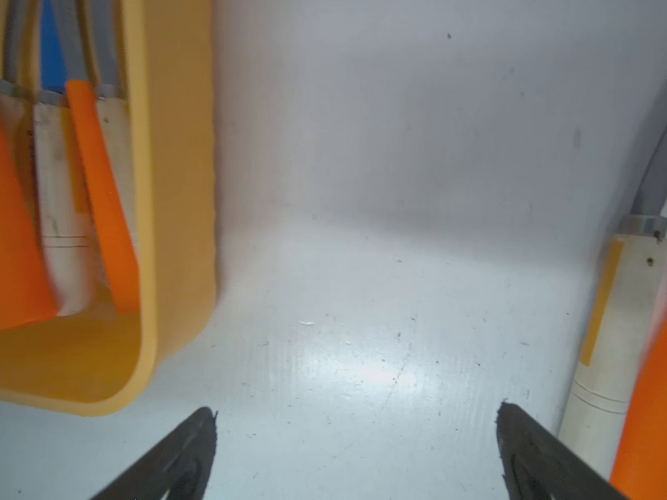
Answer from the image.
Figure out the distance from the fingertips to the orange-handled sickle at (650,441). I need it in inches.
6.7 inches.

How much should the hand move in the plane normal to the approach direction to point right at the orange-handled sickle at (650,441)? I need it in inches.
Right: 6.2 inches and down: 2.1 inches.

